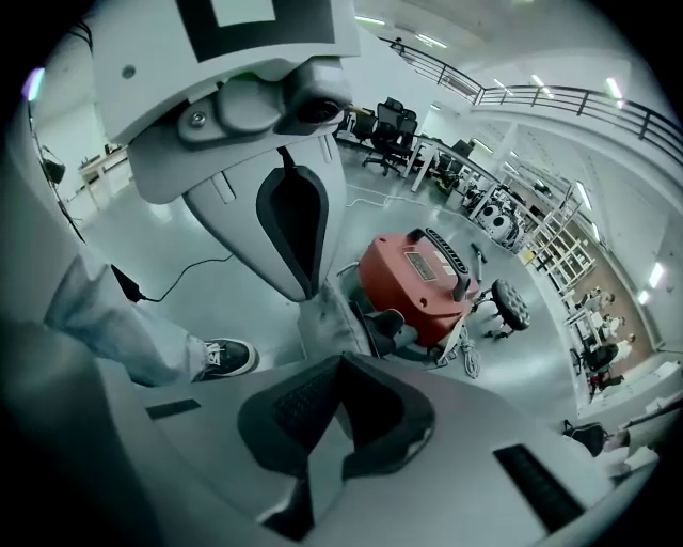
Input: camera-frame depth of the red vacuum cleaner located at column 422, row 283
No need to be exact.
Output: Close to 213mm.
